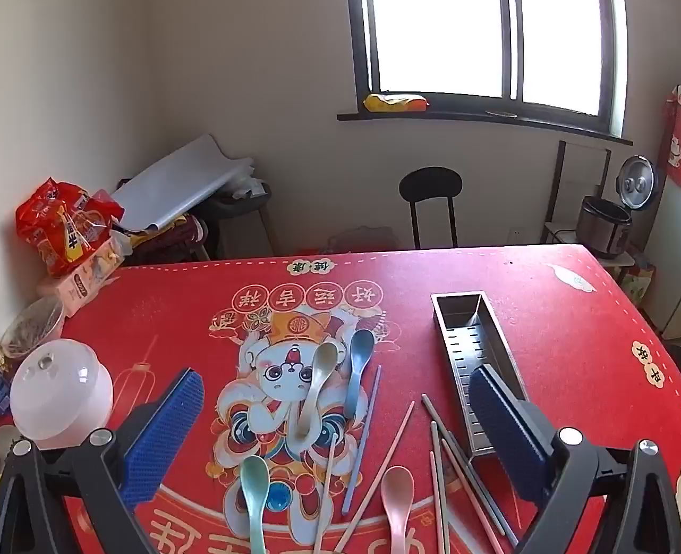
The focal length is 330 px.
1. I want to know how far the beige spoon at pixel column 317, row 383 is from the snack bag at pixel column 65, row 224. (in millimetres) Just the number.
674
2. How far do you reckon the teal spoon at pixel column 253, row 506 is from the long steel utensil tray at pixel column 469, row 340 in millimetres? Just the number.
398
3. Which one is closer up, the pink lidded bowl at pixel column 62, row 394 or the snack bag at pixel column 65, row 224?
pink lidded bowl
4. Next: the pink spoon at pixel column 397, row 515 or the blue spoon at pixel column 357, row 365, which is closer to the camera?
pink spoon
5. Find the distance between the red table mat at pixel column 575, row 346 and the camera. (in millimetres) Just the number.
449
6. Camera distance of the long steel utensil tray at pixel column 469, row 340 in millimetres? Just the number.
495
7. Is it the beige spoon at pixel column 317, row 383 or the teal spoon at pixel column 253, row 506 that's farther from the camera?
beige spoon
